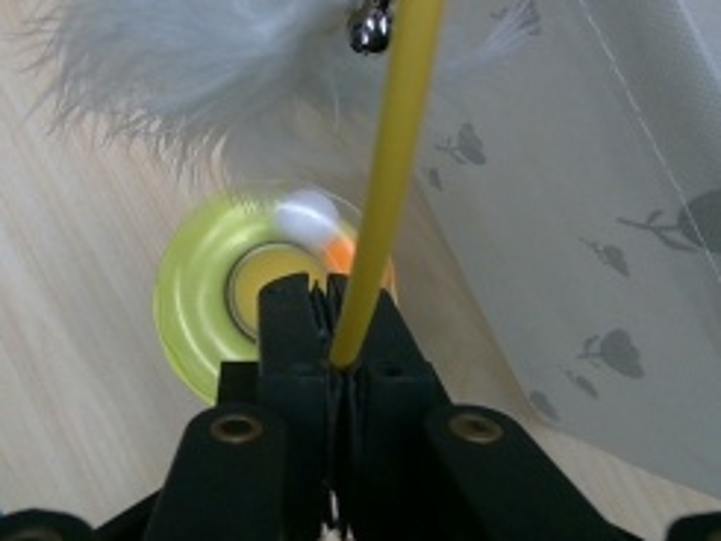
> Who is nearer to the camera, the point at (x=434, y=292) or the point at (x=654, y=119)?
The point at (x=654, y=119).
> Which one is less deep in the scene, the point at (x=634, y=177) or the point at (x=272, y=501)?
The point at (x=272, y=501).
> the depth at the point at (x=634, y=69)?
~176 mm.
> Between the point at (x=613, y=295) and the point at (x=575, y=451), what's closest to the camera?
The point at (x=613, y=295).
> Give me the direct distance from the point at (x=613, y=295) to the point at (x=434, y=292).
~130 mm.
